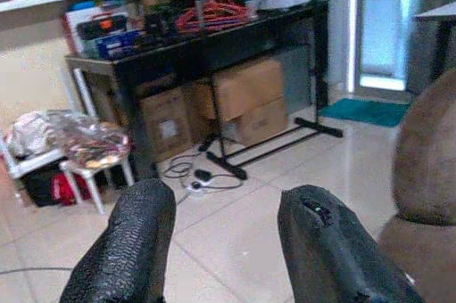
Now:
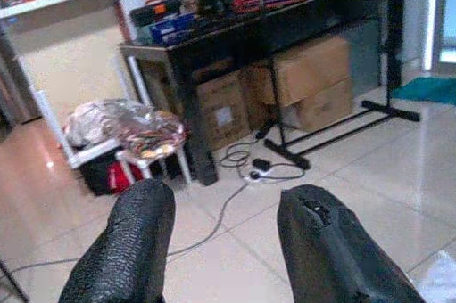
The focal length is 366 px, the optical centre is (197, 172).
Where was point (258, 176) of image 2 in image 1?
[199, 185]
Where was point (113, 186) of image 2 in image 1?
[57, 197]
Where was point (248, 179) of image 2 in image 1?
[190, 189]
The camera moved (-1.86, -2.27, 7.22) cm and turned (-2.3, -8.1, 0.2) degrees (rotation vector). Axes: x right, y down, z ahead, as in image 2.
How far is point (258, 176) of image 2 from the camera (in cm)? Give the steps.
Match in image 1: (199, 185)
Lens distortion: small
Without the rotation = (199, 185) rotated by (2.3, 8.1, -0.2) degrees = (251, 170)
Parallax in x = 251 - 258 = -7 px, too small to triangulate
Depth ≈ 165.4 cm
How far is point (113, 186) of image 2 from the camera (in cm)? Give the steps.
Match in image 1: (57, 197)
Lens distortion: small
Without the rotation = (57, 197) rotated by (2.3, 8.1, -0.2) degrees = (114, 182)
Parallax in y = 182 - 186 = -4 px, too small to triangulate
Depth ≈ 182.3 cm
